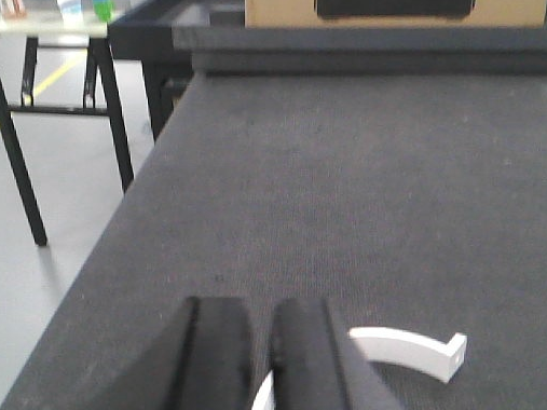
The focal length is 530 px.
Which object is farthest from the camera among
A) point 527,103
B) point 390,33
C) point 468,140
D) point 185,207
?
point 390,33

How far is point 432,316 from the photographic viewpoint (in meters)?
0.432

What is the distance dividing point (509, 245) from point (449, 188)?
10.5 cm

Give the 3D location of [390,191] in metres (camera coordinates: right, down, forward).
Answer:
(0.127, -0.015, 0.587)

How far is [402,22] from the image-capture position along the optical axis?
0.863m

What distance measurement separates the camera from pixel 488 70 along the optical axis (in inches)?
34.37

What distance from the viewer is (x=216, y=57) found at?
2.945ft

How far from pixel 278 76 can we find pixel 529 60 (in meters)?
0.398

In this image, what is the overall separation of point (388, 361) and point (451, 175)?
0.946 feet

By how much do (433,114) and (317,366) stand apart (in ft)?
2.354

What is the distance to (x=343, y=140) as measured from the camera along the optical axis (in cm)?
69.2

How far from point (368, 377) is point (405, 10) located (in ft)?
2.841

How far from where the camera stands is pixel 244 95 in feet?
2.746

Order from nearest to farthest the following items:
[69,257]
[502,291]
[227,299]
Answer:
[227,299]
[502,291]
[69,257]

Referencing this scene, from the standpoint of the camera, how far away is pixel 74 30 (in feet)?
4.516

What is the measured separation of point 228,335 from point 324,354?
0.017m

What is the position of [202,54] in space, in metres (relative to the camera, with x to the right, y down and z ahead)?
(-0.121, -0.257, 0.896)

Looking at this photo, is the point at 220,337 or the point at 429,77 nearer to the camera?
the point at 220,337

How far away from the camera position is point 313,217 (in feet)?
1.803

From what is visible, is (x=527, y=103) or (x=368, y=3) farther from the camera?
(x=368, y=3)

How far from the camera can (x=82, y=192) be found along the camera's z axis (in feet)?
6.895

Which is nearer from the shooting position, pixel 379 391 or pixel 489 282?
pixel 379 391

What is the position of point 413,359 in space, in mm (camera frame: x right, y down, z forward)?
(98, 108, 387)
